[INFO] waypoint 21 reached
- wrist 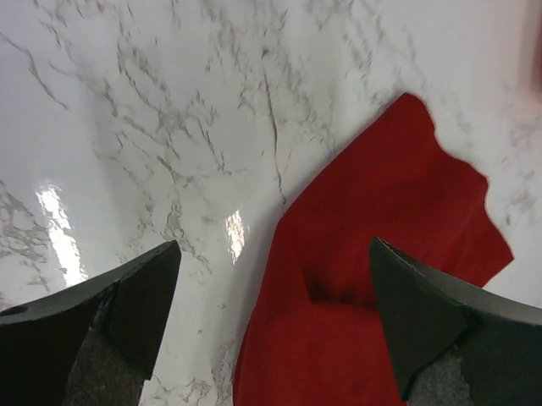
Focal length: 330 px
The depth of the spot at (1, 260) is 17 cm.
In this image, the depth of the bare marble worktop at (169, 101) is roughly 18 cm.
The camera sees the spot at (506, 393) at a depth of 6 cm.
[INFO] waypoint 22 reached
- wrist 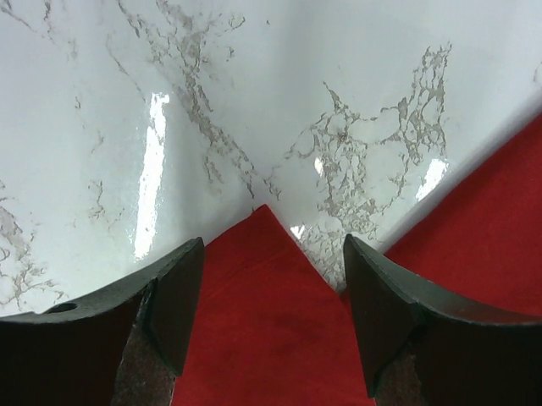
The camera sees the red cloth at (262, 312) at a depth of 18 cm.
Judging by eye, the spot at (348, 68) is 14 cm from the camera.
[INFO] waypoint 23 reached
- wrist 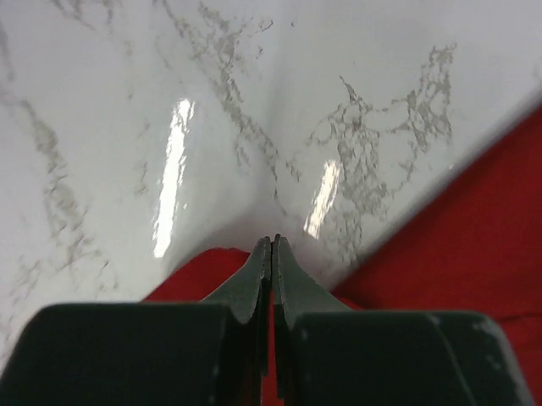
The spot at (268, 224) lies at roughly 19 cm from the camera.
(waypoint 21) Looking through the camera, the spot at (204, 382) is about 23 cm away.
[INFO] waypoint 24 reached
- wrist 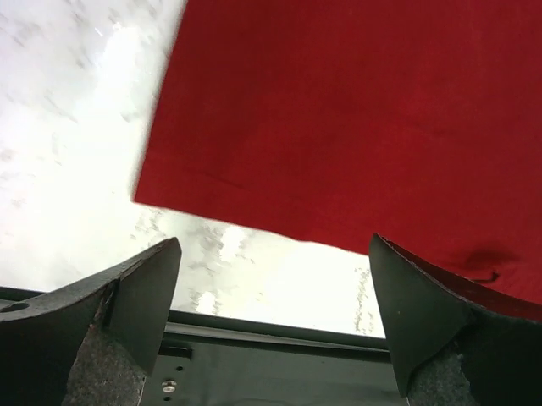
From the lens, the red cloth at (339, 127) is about 26 cm away.
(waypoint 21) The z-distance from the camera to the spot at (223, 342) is 23 cm.
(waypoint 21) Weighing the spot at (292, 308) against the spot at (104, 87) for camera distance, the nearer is the spot at (104, 87).
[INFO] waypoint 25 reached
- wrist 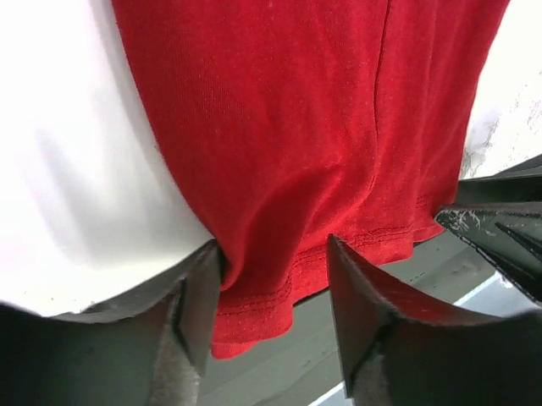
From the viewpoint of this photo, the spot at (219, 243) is 14 cm away.
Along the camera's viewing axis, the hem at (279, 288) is 15 cm out.
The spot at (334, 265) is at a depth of 13 cm.
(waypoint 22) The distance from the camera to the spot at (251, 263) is 17 cm.
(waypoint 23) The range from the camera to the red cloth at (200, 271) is 18 cm.
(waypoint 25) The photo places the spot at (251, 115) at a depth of 13 cm.
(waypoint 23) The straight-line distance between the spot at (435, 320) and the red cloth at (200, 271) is 16 cm.
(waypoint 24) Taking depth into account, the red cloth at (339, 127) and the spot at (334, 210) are 7 cm apart.
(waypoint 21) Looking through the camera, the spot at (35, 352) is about 6 cm away.
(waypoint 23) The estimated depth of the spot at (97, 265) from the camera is 19 cm.
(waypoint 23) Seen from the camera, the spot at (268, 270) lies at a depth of 10 cm.
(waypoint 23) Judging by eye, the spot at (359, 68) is 16 cm from the camera.
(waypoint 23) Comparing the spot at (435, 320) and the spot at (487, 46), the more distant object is the spot at (487, 46).
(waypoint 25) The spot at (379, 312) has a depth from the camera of 7 cm.
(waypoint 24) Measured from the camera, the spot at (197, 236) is 27 cm away.
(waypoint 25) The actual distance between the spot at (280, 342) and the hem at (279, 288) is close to 7 cm.
